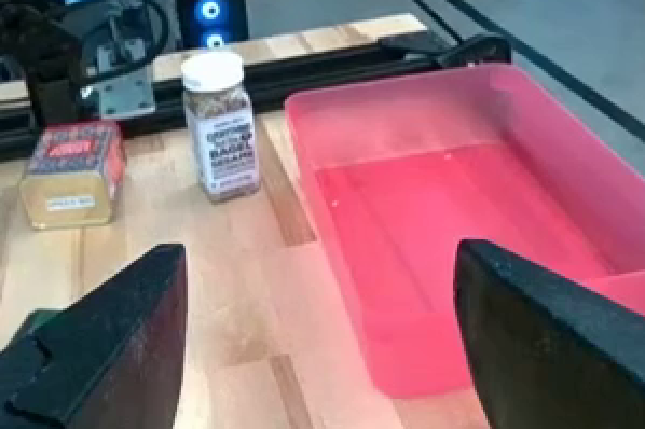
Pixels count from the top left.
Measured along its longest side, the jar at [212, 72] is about 11.6 cm.
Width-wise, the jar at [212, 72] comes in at 4.7 cm.
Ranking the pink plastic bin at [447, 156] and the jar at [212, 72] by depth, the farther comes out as the pink plastic bin.
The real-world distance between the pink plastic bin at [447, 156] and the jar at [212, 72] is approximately 22.2 cm.
